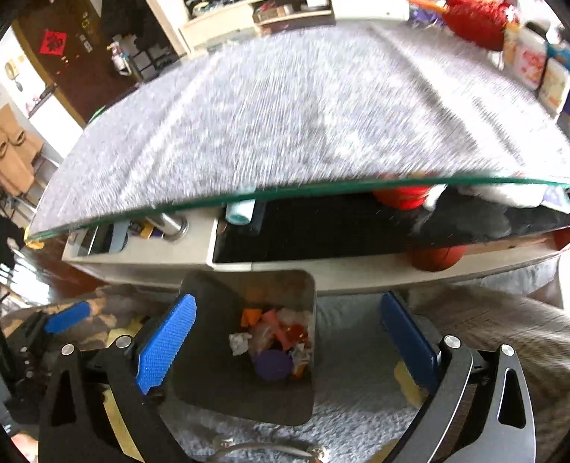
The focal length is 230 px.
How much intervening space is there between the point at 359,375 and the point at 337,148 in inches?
16.93

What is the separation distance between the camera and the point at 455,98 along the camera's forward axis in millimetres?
141

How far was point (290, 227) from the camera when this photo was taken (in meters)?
0.327

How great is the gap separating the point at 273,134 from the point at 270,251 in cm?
18.5

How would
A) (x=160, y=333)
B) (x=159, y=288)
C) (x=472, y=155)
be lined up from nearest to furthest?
(x=160, y=333) → (x=472, y=155) → (x=159, y=288)

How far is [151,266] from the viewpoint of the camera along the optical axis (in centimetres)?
36.1

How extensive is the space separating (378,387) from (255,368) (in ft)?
0.824

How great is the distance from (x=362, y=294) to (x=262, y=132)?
0.391m

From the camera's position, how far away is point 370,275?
40.9 cm

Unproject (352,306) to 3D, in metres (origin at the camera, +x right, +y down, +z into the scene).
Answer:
(0.139, 0.156, 0.442)

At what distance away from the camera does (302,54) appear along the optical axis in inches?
9.32

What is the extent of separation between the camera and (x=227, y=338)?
0.393 metres

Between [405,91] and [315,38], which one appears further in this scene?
[315,38]

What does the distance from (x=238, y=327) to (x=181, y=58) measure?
162.5 cm

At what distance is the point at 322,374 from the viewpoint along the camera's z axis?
395mm

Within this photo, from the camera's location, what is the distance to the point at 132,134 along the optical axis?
25.2 centimetres

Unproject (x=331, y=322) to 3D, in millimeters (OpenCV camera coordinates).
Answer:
(96, 186, 439)

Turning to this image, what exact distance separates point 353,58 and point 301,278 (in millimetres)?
277

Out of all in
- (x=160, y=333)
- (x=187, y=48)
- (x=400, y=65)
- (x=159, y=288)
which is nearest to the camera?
(x=160, y=333)

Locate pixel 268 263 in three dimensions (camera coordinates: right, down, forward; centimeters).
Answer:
(-2.3, 4.4, 31.3)

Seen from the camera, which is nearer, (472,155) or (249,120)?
(472,155)

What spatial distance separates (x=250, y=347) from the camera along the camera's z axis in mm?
407

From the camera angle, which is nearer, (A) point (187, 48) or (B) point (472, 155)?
(B) point (472, 155)
